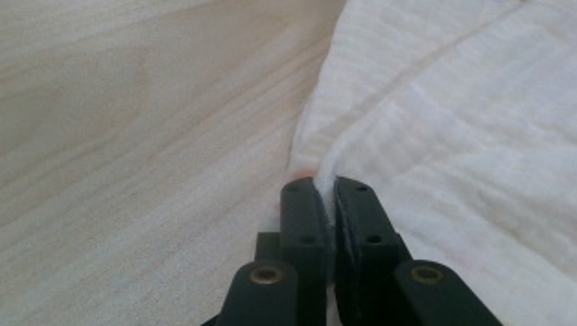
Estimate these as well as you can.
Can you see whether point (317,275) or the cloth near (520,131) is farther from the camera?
cloth near (520,131)
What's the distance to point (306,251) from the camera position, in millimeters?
72
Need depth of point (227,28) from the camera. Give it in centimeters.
14.8
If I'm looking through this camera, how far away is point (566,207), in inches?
4.3
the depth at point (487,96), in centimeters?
14.2
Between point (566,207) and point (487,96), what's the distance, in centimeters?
4.8
